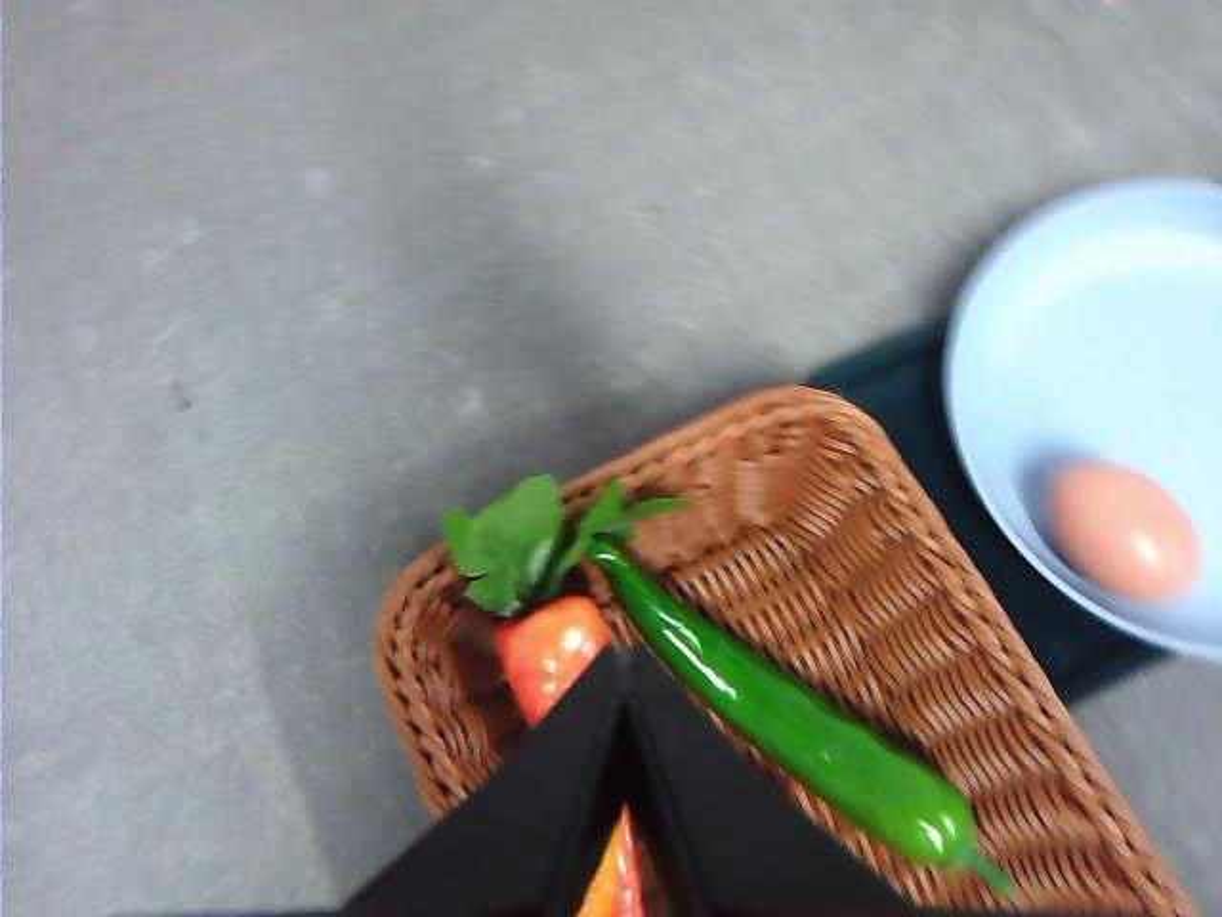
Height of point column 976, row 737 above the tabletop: 38 millimeters
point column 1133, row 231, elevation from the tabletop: 18 millimeters
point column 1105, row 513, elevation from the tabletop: 39 millimeters
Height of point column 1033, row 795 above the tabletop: 47 millimeters
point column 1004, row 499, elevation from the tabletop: 16 millimeters
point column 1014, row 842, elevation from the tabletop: 31 millimeters
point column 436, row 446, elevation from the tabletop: 0 millimeters
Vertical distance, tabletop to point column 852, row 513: 43 millimeters
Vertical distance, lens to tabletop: 362 millimeters
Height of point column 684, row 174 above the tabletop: 0 millimeters
